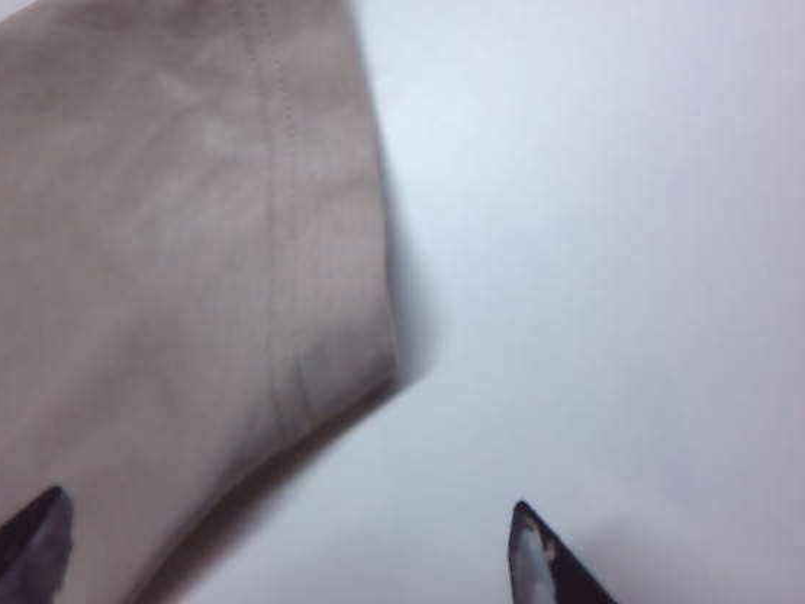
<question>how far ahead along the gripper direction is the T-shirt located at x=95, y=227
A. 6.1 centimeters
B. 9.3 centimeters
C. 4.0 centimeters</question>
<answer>B. 9.3 centimeters</answer>
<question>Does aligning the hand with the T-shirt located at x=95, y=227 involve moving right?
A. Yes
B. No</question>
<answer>B. No</answer>
